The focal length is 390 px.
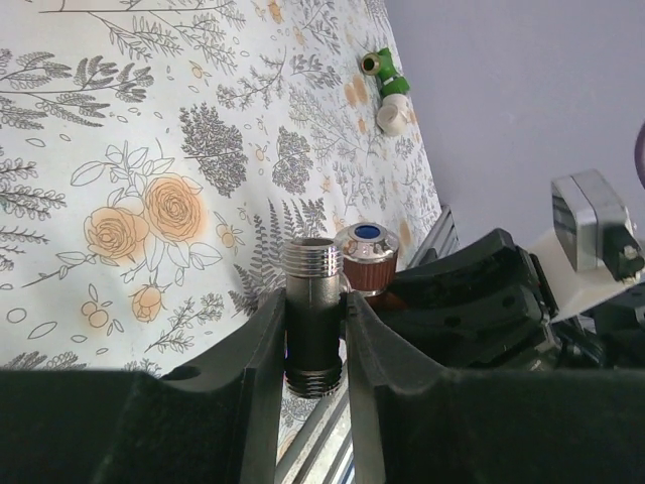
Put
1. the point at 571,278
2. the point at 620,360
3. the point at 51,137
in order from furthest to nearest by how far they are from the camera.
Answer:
the point at 620,360
the point at 571,278
the point at 51,137

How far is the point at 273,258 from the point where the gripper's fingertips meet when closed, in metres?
0.151

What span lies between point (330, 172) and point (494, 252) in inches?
7.94

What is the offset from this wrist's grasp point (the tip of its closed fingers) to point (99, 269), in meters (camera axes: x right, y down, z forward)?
(-0.103, -0.008, 0.034)

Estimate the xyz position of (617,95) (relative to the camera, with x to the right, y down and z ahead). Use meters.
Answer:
(0.482, -0.250, 0.637)

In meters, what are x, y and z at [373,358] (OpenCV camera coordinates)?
(0.010, 0.023, 0.083)

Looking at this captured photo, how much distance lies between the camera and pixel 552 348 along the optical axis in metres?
0.202

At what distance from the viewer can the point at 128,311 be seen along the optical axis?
0.192 m

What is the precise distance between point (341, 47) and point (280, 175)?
0.250m

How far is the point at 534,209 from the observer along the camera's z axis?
0.757 meters

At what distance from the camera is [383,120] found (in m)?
0.529

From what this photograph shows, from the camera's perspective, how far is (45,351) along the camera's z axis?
0.522 feet

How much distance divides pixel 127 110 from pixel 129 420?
21.8 cm

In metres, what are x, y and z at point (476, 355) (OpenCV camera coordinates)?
(0.087, 0.062, 0.224)

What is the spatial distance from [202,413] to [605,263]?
0.712 feet

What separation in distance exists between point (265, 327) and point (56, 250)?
123 millimetres

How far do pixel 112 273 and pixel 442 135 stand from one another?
706 mm

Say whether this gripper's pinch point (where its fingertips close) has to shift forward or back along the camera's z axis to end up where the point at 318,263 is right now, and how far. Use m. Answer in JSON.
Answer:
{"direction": "back", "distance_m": 0.027}

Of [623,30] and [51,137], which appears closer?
[51,137]

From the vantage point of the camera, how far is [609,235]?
185mm

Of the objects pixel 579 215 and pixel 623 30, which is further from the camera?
pixel 623 30

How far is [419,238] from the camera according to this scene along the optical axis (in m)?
0.614

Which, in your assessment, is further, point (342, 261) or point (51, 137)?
point (51, 137)

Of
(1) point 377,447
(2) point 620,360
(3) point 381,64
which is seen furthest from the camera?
(3) point 381,64

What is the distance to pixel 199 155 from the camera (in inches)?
9.84

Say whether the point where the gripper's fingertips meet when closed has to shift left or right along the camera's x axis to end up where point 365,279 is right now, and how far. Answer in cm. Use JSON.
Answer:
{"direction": "right", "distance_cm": 2.8}

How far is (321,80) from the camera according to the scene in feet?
1.368
